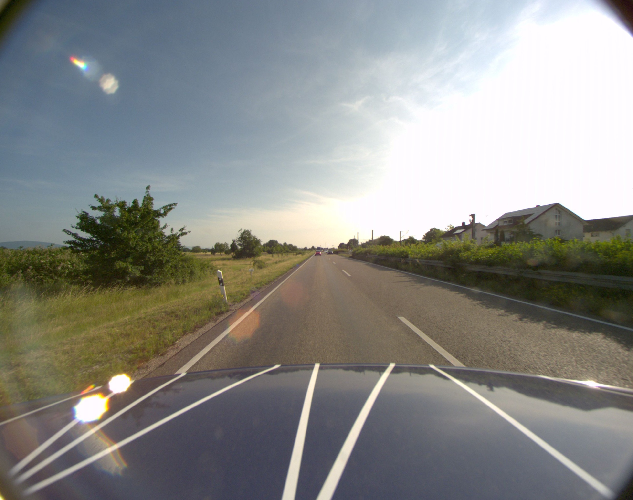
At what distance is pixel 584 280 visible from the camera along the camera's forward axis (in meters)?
5.42

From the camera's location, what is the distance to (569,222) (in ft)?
144

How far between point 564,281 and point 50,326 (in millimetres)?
14762

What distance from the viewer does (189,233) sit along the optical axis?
49.0 ft

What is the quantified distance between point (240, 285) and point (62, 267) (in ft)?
46.3

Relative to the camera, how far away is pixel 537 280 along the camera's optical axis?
21.6ft

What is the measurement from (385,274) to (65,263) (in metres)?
22.2

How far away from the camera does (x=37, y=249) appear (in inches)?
663

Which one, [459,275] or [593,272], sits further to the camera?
[459,275]

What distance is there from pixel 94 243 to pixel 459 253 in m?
19.4

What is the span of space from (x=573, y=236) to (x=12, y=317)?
233 ft

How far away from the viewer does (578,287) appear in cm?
559

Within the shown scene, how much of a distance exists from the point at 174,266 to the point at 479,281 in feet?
61.5

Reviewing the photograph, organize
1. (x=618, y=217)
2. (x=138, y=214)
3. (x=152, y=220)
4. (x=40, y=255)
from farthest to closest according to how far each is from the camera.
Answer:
(x=618, y=217)
(x=40, y=255)
(x=152, y=220)
(x=138, y=214)

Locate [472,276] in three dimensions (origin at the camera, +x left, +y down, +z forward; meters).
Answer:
(-6.61, 1.02, 9.50)

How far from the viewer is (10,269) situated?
14.7 meters

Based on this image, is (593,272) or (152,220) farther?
(152,220)

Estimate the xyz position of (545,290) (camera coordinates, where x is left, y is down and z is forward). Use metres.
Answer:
(-6.63, 1.10, 6.46)

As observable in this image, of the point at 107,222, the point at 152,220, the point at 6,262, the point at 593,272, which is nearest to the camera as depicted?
the point at 593,272

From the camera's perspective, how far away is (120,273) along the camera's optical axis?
35.6 feet

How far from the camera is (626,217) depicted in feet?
146

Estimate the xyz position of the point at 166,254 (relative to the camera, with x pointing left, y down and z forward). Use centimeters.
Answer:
(963, 15, 1417)

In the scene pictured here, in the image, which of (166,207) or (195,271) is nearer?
(166,207)
